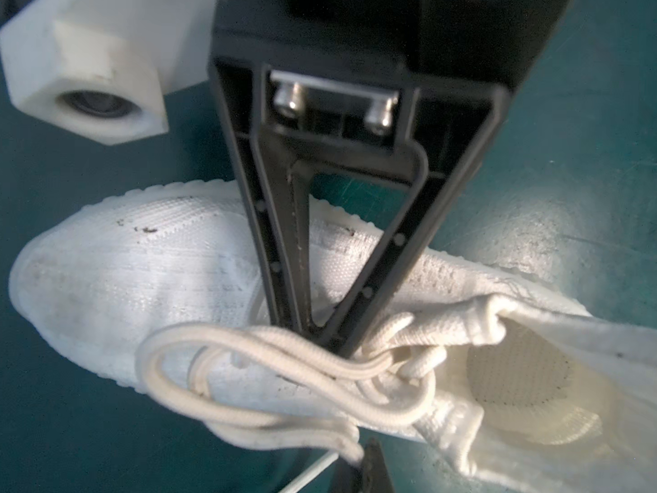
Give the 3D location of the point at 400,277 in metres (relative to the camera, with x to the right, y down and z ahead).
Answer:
(0.018, 0.007, 0.072)

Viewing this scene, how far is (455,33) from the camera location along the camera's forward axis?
0.051 metres

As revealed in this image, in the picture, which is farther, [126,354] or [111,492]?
[111,492]

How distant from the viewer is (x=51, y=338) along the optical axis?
11.9 cm

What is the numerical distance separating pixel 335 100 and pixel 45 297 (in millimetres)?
124

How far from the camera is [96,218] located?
0.392 feet

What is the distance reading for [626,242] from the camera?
151 millimetres

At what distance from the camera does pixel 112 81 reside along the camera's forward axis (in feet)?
0.304

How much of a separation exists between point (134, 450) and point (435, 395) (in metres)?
0.147

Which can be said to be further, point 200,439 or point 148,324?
point 200,439

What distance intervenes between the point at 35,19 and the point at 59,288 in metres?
0.076

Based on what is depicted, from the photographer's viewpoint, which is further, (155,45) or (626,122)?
(626,122)

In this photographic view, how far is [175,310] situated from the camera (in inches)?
4.43

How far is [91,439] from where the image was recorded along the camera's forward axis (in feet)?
0.483

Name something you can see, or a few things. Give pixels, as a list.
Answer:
- cream laces (259, 355)

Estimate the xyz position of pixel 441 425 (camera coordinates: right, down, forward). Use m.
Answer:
(0.033, 0.049, 0.082)

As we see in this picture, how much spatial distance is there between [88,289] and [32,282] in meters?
0.021

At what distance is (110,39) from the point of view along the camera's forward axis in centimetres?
9.3
